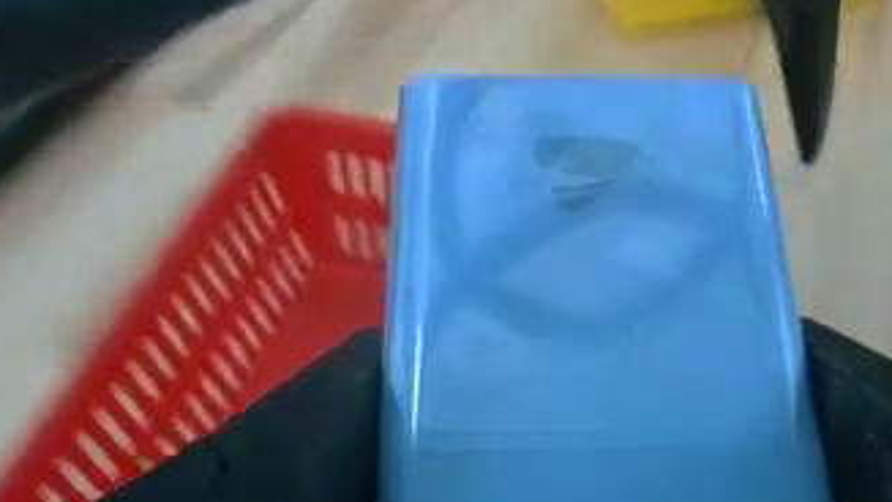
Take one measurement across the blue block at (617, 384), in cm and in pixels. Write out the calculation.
True size ≈ 4.3 cm
Endpoints: (383, 384), (806, 384)
Size in the image = 806 − 383 = 423 px
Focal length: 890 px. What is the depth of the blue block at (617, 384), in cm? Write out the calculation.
Depth = focal length × true size ÷ size in the image = 890 × 4.3 ÷ 423 = 9.0 cm
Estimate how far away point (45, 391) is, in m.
0.272
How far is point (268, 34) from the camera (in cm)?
39.6
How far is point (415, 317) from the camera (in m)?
0.092
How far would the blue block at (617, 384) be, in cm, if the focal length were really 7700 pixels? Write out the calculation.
Depth = focal length × true size ÷ size in the image = 7700 × 4.3 ÷ 423 = 78.3 cm
